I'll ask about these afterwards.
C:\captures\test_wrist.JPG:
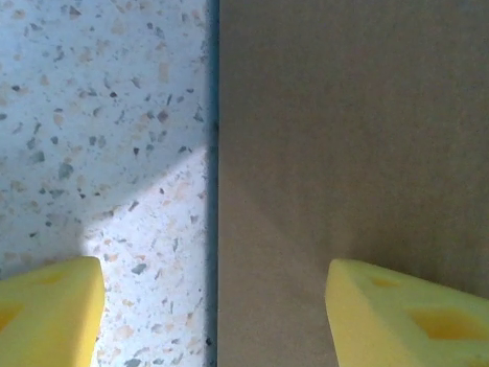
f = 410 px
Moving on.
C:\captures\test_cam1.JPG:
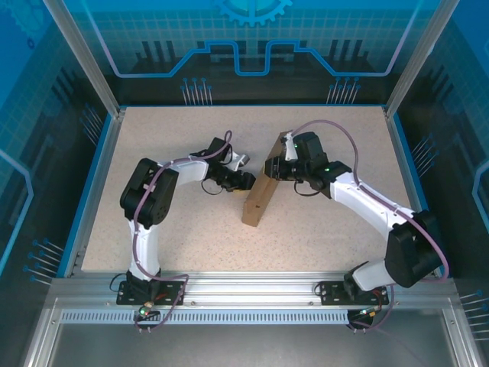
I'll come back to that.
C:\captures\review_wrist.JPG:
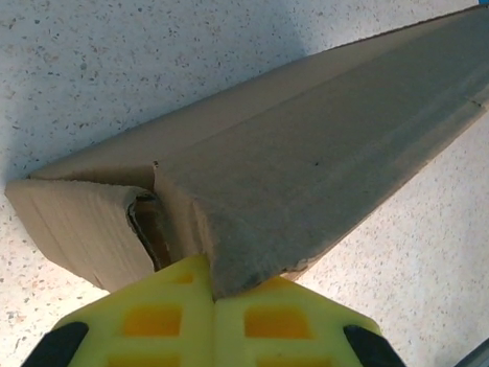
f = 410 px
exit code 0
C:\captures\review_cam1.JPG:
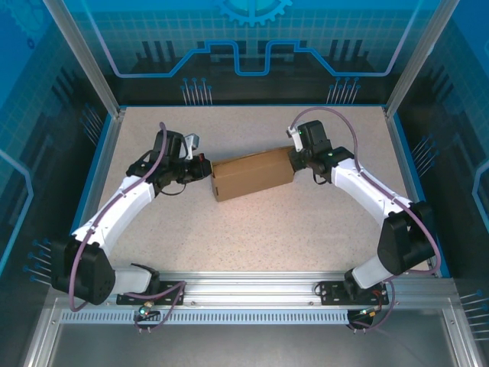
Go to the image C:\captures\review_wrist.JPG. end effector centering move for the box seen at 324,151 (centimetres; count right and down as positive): [+3.2, -1.3]
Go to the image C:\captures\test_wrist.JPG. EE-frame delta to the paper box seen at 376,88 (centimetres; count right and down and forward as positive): [+3.4, -4.1, +1.4]
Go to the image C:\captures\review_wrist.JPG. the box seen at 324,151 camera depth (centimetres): 12.0
